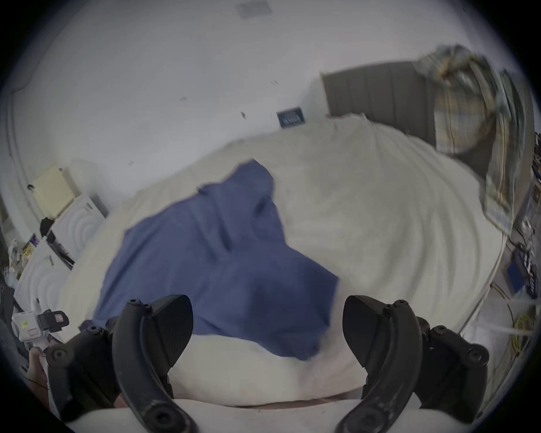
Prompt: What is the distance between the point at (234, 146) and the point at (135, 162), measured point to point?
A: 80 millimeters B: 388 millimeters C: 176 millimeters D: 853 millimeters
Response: D: 853 millimeters

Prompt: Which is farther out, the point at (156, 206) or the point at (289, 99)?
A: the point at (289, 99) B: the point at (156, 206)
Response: A: the point at (289, 99)

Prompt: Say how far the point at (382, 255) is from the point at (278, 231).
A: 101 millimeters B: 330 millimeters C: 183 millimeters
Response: C: 183 millimeters

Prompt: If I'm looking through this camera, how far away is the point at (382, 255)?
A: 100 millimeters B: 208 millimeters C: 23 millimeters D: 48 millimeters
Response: B: 208 millimeters

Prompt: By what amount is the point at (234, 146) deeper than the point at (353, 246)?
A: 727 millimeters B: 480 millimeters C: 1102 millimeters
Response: A: 727 millimeters

